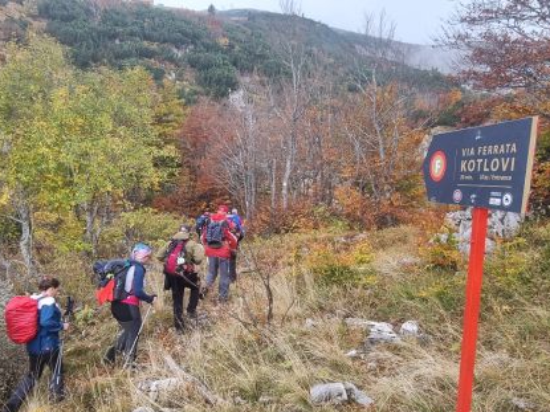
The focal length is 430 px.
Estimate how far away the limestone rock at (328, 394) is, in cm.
362.8
